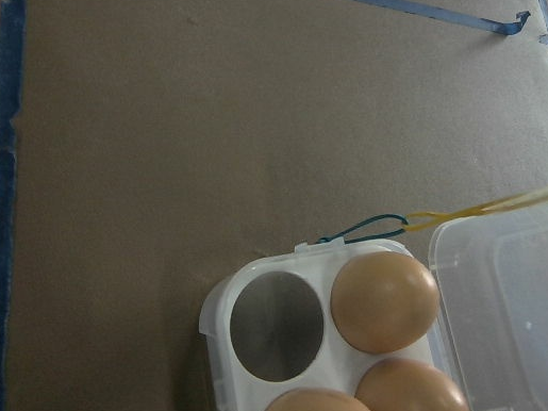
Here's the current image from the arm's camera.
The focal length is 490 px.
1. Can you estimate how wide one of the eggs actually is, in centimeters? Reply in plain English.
It measures about 4.6 cm.
